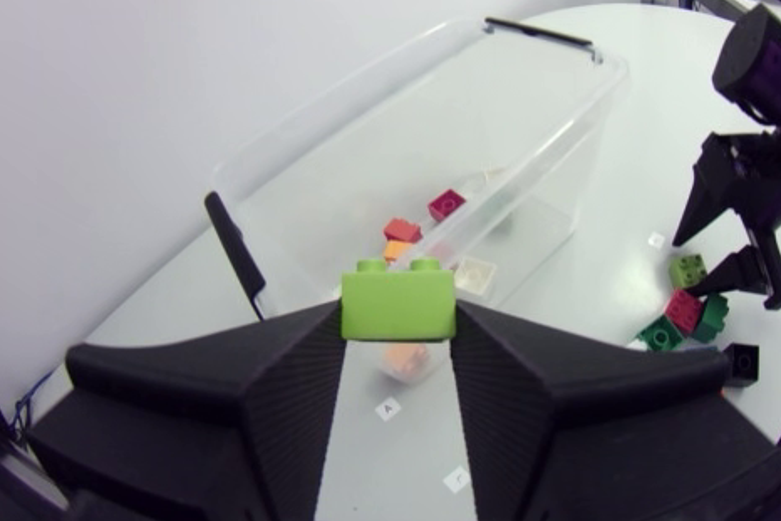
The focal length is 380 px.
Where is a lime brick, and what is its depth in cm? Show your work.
Location: (399, 299)
Endpoints: (339, 301), (455, 301)
Apparent size = 455 - 339 = 116 px
True size: about 3.2 cm
Distance = focal length * true size / apparent size = 380 * 3.2 / 116 = 10.5 cm
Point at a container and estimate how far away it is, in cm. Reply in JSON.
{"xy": [315, 124], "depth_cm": 29.6}
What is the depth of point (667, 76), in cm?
46.5
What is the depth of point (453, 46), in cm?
33.8
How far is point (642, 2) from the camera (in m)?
0.69
